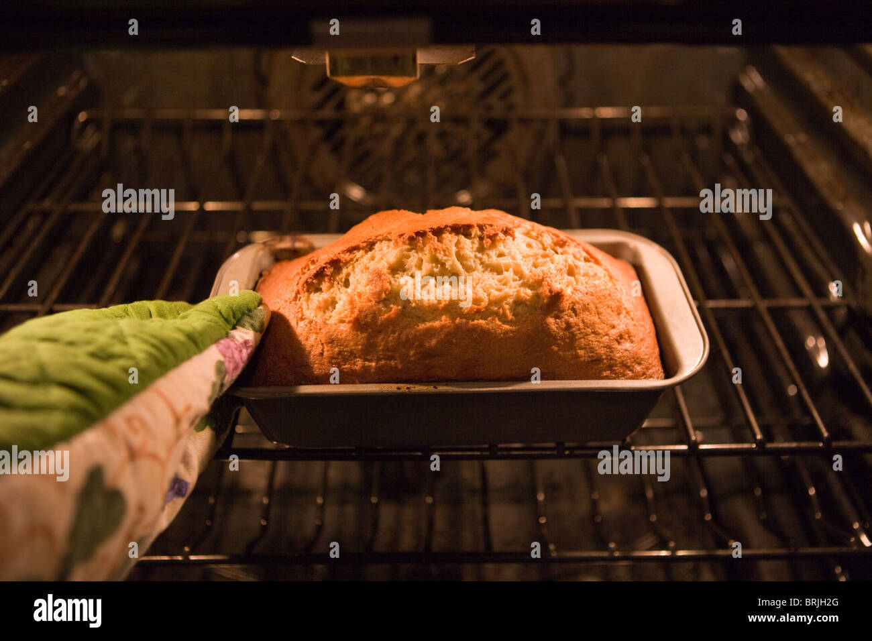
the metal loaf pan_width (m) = 0.11
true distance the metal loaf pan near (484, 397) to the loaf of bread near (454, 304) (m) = 0.05
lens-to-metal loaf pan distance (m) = 0.35
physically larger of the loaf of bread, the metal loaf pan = metal loaf pan
